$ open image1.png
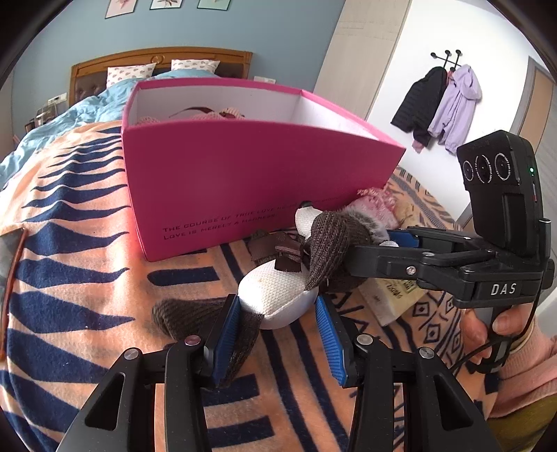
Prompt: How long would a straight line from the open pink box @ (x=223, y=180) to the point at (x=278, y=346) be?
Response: 11.6 cm

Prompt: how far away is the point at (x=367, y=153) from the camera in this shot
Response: 18.7 cm

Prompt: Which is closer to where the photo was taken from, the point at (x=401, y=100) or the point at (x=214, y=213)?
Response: the point at (x=214, y=213)

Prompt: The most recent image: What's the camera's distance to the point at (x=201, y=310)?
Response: 11.5 cm

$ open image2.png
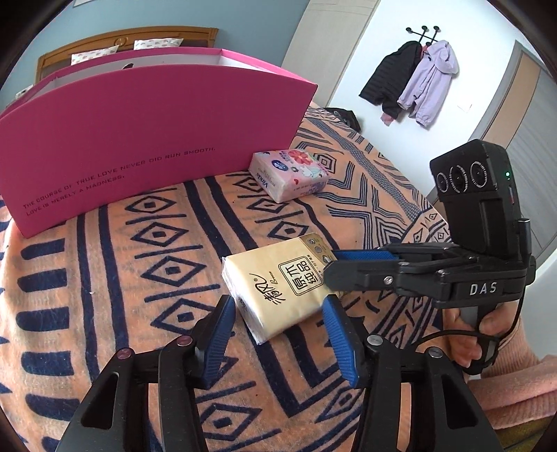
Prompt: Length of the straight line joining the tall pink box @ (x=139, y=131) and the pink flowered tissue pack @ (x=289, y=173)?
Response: 13.4 cm

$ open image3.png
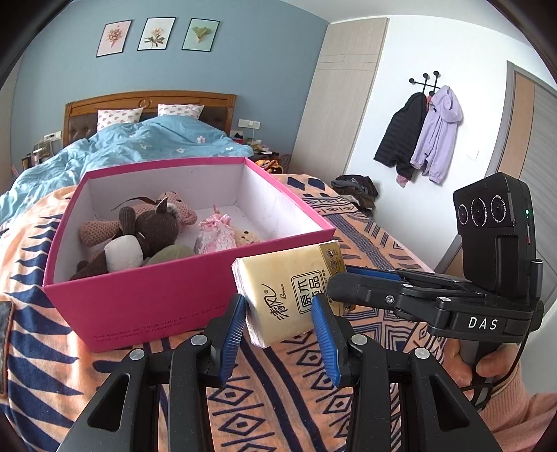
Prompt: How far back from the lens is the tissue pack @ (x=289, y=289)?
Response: 12.3 cm

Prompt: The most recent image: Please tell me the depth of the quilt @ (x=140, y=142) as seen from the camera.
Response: 98.0 cm

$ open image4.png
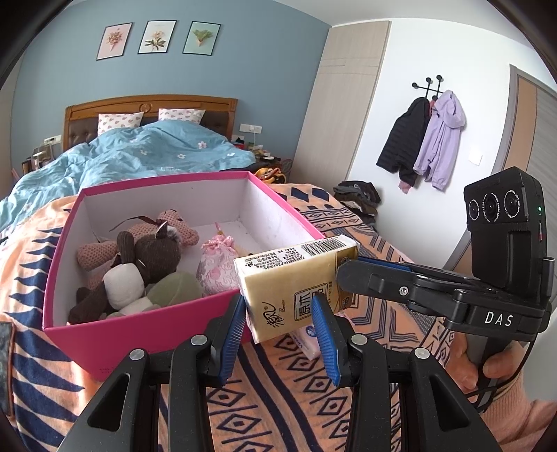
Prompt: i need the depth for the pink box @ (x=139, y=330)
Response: 11.9 cm

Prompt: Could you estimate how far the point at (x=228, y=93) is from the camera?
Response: 169.3 cm

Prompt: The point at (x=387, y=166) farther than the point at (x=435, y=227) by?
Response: 22.5 cm

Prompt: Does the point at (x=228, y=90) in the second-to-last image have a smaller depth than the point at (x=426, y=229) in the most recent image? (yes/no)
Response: no

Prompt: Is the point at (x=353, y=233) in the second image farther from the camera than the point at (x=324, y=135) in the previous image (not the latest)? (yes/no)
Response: no

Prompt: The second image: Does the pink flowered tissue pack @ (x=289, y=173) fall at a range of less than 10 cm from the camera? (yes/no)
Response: no

